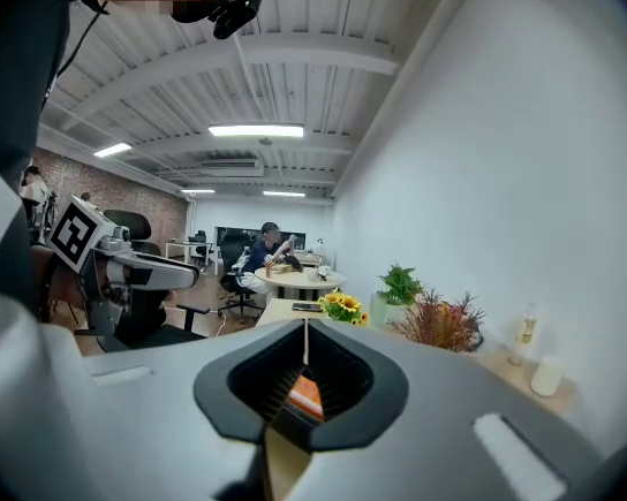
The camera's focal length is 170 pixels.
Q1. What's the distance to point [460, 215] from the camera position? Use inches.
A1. Close to 31.2 inches.

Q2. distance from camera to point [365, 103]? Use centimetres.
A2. Point [365, 103] sits about 183.9 centimetres away.

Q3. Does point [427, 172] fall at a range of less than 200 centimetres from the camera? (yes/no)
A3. yes

